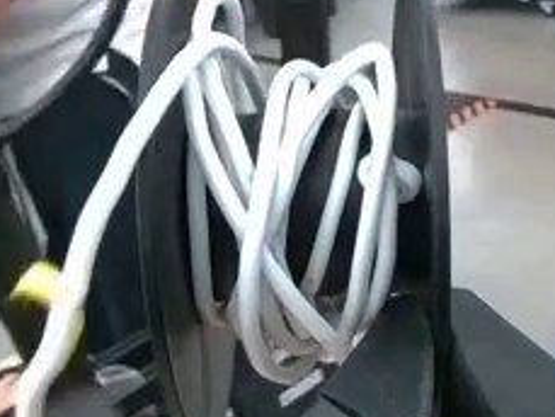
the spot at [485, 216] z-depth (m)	2.136
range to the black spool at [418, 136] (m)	0.112
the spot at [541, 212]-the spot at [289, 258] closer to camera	spot at [289, 258]
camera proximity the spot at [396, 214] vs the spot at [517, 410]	spot at [517, 410]
